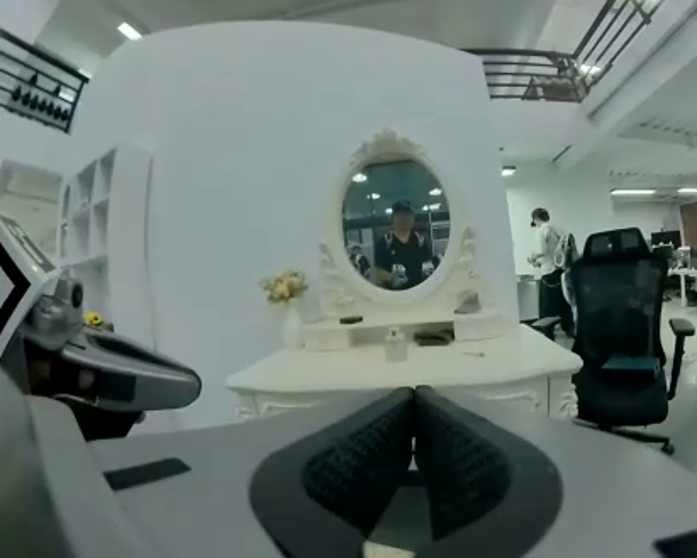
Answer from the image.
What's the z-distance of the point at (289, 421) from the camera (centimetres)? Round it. 8 centimetres
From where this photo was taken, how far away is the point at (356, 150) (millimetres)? 1020 millimetres
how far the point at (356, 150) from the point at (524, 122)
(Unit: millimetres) 2615 millimetres
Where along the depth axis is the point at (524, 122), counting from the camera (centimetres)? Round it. 220 centimetres
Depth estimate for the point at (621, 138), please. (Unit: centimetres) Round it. 178 centimetres
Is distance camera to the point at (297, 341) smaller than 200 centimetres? Yes
